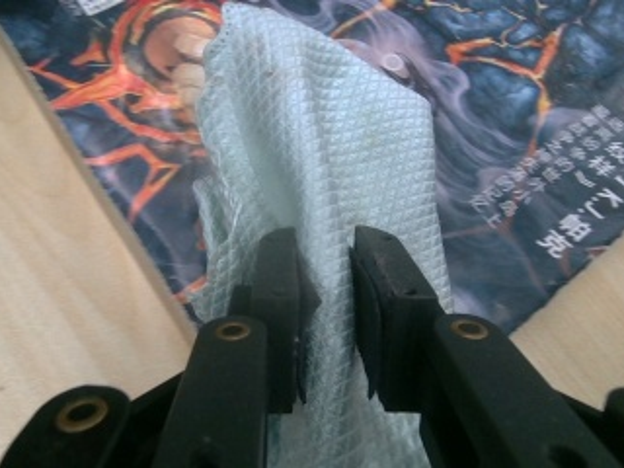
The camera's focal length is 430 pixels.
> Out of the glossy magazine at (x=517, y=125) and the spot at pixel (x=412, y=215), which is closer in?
The spot at pixel (x=412, y=215)
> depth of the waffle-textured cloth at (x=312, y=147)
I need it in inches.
3.6 inches
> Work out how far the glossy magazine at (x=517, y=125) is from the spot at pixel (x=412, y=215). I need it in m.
0.068 metres
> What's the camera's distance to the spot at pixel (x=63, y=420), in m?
0.052 metres
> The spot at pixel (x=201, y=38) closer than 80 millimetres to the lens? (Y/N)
N
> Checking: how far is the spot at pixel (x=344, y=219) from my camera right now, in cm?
9.5 centimetres
